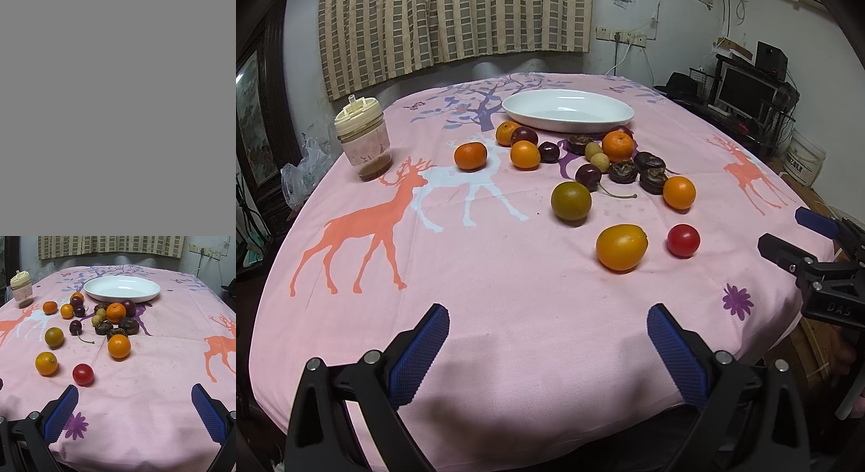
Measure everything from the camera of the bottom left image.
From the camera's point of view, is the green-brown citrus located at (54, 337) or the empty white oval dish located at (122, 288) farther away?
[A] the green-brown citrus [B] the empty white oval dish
B
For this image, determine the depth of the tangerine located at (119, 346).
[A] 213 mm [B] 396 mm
A
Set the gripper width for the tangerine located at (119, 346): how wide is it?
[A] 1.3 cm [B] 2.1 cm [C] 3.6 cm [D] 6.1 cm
C
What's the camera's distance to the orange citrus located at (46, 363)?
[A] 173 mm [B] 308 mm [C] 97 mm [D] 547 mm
A
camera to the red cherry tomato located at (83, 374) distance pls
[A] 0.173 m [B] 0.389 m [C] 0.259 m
A
